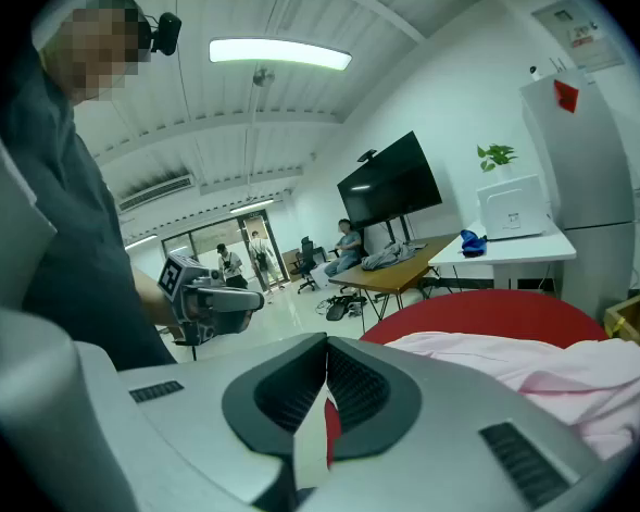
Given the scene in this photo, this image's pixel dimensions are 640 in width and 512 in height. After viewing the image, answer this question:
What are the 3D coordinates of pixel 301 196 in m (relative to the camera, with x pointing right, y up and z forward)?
(-0.512, 1.630, 4.320)

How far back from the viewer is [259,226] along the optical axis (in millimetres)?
4605

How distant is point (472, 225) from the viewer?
3.158ft

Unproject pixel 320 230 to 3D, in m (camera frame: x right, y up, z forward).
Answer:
(-0.003, 0.617, 4.013)

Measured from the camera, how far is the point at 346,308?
2.055 metres

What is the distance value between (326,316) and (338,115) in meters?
3.011

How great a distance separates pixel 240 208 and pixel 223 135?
2.134m

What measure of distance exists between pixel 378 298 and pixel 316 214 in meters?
2.598

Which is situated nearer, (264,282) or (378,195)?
(378,195)

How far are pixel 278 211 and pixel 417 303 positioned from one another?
4832mm

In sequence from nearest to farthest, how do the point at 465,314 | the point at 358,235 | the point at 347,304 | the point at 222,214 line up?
1. the point at 465,314
2. the point at 347,304
3. the point at 358,235
4. the point at 222,214

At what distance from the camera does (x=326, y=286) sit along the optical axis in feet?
11.075

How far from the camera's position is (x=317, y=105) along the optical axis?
1853 millimetres

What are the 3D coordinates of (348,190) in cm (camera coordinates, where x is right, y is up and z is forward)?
(36.0, 84.6, 201.7)

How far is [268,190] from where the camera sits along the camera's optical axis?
4384mm

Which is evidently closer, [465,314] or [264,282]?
[465,314]

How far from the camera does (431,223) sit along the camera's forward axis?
5.146ft

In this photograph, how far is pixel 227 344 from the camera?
2.187 m

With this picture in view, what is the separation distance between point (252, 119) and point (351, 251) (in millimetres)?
2223

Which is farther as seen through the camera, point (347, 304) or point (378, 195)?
point (347, 304)

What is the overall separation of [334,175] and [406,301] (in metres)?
2.399

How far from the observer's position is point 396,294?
597mm

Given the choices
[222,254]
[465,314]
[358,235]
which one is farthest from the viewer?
[222,254]
